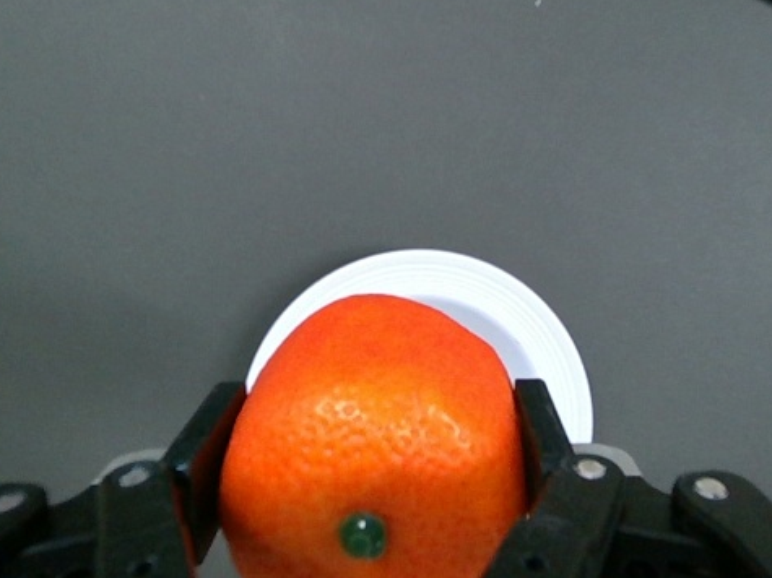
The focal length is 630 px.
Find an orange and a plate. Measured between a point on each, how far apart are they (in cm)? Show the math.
Orange: at (372, 466), depth ≈ 11.4 cm
Plate: at (462, 286), depth ≈ 40.5 cm
Offset in the image plane ≈ 3.5 cm
Depth offset = 40.5 − 11.4 = 29.1 cm
Straight-line distance = √(offset in the image plane² + depth offset²) = √(3.5² + 29.1²) = 29.3 cm
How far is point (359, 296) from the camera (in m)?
0.156
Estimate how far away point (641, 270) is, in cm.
44.1
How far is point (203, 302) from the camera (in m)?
0.421
